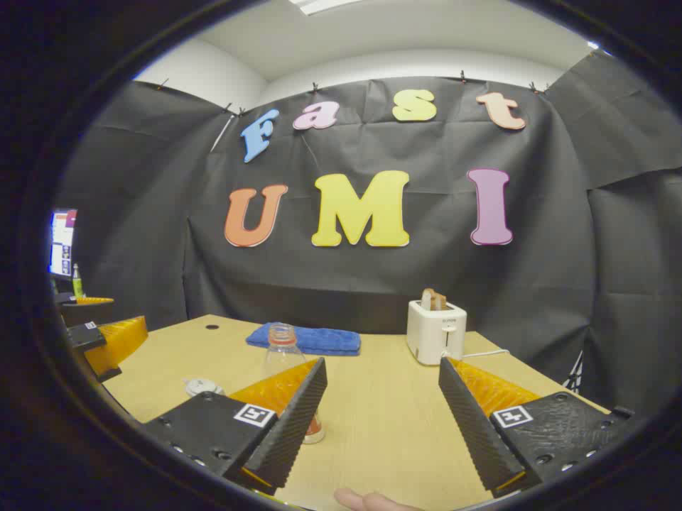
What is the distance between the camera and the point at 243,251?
92.1cm

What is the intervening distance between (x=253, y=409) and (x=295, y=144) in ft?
3.545

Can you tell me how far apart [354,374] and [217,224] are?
0.969 m

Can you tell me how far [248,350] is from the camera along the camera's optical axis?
56.1cm

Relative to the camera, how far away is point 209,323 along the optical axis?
2.530ft

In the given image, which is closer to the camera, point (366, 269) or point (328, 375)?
point (328, 375)

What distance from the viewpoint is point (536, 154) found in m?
0.495

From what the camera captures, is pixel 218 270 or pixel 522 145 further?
pixel 218 270

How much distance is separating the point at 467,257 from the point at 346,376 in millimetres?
514

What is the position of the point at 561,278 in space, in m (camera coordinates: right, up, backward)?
(0.667, -0.078, -0.450)

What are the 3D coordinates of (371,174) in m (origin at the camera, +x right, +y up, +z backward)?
(0.100, 0.330, -0.763)

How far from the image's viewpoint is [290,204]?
86.6cm

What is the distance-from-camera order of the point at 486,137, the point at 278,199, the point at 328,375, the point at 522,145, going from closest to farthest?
the point at 328,375 → the point at 522,145 → the point at 486,137 → the point at 278,199

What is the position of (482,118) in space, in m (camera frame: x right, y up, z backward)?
(0.512, 0.632, -0.612)

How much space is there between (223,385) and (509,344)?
0.814m

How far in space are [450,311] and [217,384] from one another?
0.566 meters

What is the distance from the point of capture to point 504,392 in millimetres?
70

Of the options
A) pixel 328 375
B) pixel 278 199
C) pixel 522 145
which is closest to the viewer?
pixel 328 375

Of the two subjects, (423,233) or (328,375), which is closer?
(328,375)

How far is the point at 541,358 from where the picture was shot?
457 mm

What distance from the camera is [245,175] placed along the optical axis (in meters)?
1.002

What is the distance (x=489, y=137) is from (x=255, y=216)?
1002mm

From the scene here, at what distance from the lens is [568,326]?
1.360 ft
